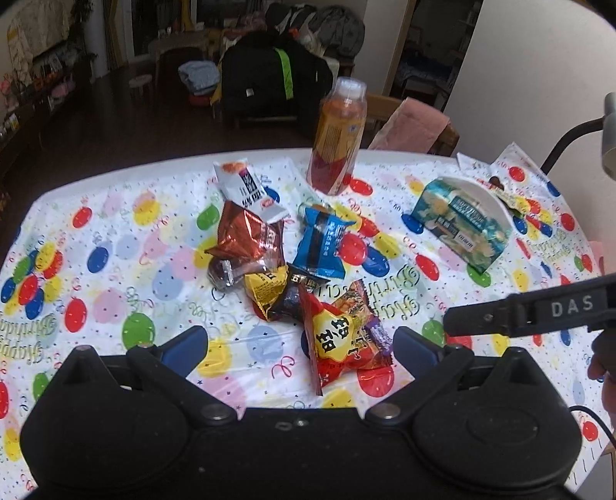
breadth of the upright orange drink bottle: 6.5cm
spatial distance the table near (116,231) to the teal box near (466,223): 52.4cm
